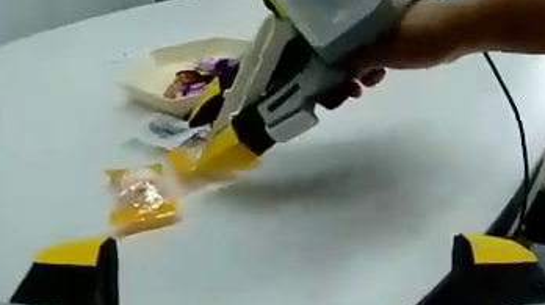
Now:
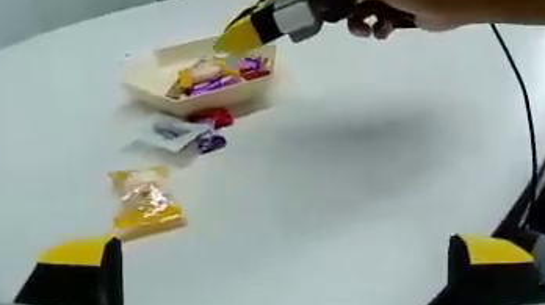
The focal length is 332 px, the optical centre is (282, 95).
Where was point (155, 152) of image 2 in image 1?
[152, 150]
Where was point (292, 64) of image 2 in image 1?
hidden
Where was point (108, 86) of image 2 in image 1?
[105, 85]
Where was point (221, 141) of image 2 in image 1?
hidden
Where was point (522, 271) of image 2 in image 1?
on the gripper
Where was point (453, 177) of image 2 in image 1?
[446, 179]
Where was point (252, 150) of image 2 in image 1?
hidden
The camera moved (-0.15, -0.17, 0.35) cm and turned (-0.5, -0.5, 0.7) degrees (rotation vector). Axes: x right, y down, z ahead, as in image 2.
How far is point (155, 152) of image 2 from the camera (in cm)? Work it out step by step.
Same point in image 1: (152, 150)
Lens distortion: too large to triangulate
Depth ≈ 30.5 cm
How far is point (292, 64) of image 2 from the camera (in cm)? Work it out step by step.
Same point in image 1: hidden, so can't triangulate
Depth ≈ 48.5 cm
